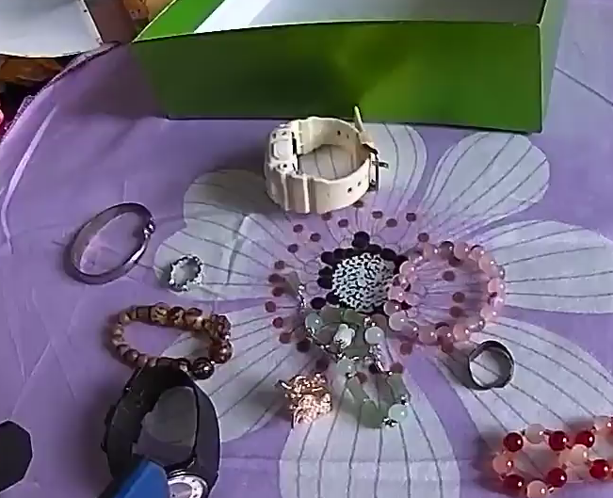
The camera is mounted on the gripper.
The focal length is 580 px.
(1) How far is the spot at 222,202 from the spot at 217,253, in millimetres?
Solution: 39 mm.
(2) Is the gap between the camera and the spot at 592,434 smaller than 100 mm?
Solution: No.
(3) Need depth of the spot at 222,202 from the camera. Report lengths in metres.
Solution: 0.353 m.
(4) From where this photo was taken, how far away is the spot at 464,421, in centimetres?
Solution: 22.5 cm.
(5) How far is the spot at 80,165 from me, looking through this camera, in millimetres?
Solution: 438 mm.
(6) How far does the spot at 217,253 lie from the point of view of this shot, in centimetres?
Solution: 32.9 cm.
